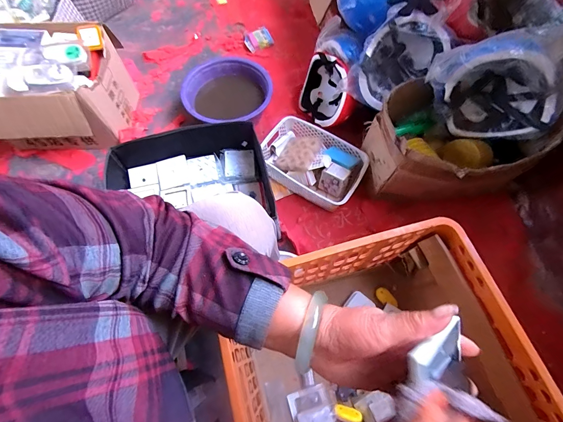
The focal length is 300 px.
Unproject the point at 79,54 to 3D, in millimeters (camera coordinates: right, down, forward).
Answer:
(-567, -441, 798)

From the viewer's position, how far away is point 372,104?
0.854m

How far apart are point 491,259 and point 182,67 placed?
4.061 feet

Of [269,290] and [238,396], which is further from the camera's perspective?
[238,396]

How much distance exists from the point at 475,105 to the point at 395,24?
0.273 meters

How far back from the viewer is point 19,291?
0.166m

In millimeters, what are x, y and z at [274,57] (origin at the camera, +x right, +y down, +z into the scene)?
(-29, -615, 1170)

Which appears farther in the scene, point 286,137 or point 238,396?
point 286,137

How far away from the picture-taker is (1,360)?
0.155 m

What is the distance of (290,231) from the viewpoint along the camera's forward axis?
2.833 feet

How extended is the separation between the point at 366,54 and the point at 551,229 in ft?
2.056

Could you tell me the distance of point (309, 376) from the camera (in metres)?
0.699

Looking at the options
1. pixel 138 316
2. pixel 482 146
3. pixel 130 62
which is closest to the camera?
pixel 138 316

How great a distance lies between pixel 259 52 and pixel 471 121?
804 mm

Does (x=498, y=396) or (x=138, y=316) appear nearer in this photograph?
(x=138, y=316)

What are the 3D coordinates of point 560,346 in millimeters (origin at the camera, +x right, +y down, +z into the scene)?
(673, 327, 760)

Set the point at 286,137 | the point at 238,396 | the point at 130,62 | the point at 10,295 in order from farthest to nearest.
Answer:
the point at 130,62 → the point at 286,137 → the point at 238,396 → the point at 10,295

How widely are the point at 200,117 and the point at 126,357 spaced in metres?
0.832

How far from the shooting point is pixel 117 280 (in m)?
0.252

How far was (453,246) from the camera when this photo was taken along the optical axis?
57.2 centimetres

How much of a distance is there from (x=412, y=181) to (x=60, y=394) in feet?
2.467

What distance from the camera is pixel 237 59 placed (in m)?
1.011

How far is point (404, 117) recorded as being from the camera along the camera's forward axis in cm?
84.2
